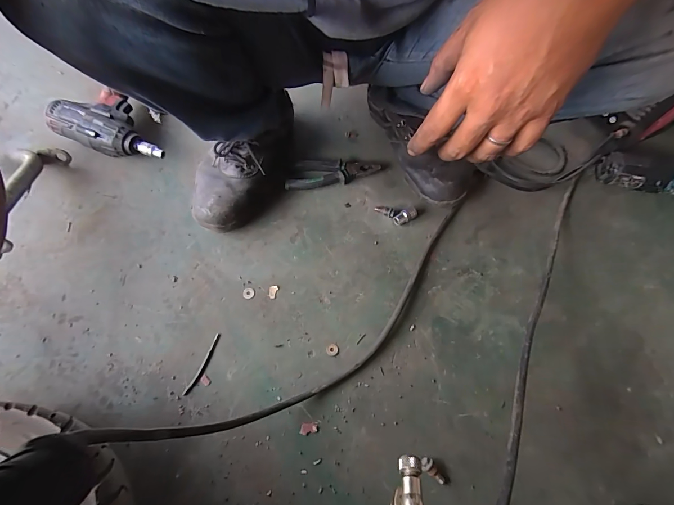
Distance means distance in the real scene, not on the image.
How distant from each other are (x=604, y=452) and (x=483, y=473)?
181mm

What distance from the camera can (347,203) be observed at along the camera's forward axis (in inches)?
24.15

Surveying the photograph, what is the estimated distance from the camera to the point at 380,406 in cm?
48.3

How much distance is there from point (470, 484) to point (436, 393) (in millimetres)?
115

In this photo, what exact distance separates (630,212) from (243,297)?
0.713 m

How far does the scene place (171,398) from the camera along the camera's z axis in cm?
47.6

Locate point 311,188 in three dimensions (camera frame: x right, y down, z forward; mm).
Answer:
(-45, -117, 610)

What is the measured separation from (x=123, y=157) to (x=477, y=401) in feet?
2.406

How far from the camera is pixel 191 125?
382 millimetres

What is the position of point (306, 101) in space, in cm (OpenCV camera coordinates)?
(-6.4, -31.5, 70.1)

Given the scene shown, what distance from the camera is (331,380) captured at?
0.492 metres

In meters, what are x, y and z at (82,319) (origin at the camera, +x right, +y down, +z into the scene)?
(-0.387, 0.103, 0.512)

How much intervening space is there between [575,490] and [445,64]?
22.06 inches

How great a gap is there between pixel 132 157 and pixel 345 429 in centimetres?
59.8

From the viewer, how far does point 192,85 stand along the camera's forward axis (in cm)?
31.1

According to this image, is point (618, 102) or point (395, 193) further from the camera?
point (395, 193)

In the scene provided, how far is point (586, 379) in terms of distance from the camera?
1.670 feet

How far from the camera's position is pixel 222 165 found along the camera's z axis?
22.09 inches

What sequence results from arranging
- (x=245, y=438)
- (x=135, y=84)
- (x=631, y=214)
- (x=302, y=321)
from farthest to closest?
(x=631, y=214)
(x=302, y=321)
(x=245, y=438)
(x=135, y=84)

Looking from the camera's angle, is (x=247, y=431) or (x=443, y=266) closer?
(x=247, y=431)

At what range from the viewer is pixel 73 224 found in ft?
1.871

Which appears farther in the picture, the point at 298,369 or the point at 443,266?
the point at 443,266

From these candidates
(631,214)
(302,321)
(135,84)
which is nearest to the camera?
(135,84)
